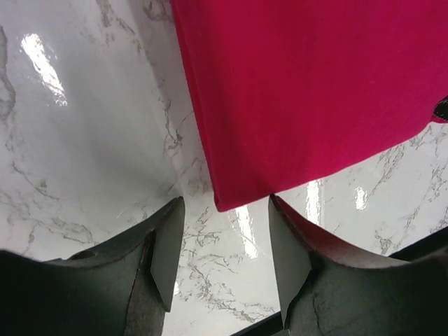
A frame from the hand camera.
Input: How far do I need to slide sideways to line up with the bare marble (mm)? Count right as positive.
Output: -54
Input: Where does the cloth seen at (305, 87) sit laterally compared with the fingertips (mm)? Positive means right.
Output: 40
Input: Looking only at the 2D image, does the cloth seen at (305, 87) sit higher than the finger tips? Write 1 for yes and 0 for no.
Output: 1
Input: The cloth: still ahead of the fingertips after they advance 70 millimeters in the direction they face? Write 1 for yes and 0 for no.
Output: 0
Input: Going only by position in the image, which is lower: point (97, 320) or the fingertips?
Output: point (97, 320)
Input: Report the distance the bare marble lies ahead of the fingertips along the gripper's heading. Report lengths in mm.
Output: 6
